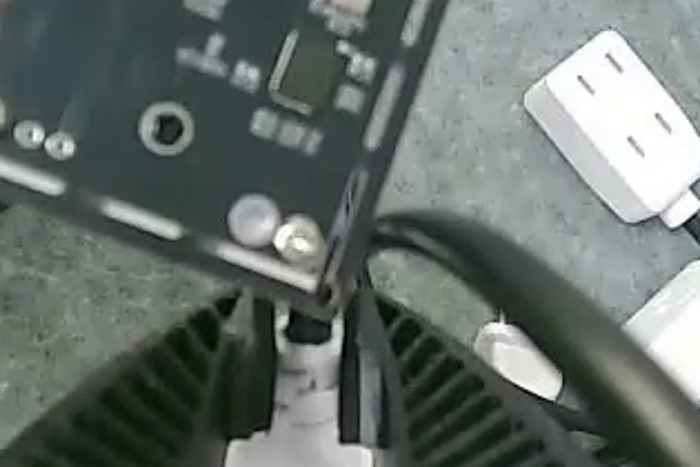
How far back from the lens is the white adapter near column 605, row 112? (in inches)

10.8 in

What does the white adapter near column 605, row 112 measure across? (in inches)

1.3 in

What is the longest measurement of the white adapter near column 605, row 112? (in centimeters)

5.6 cm

